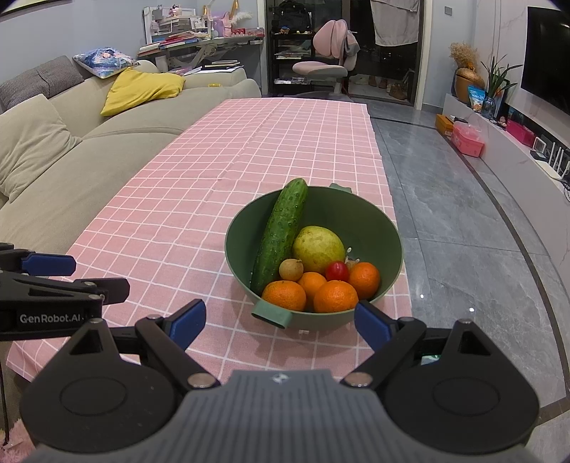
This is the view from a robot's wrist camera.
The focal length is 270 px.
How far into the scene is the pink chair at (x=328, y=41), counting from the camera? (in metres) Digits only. 1.821
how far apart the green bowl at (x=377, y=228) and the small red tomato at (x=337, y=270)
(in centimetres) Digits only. 8.4
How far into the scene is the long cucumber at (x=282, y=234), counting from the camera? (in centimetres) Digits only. 31.1
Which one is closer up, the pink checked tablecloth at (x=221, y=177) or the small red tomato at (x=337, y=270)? small red tomato
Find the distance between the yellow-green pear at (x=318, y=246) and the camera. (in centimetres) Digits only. 30.9
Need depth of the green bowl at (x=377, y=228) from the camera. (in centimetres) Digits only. 32.4
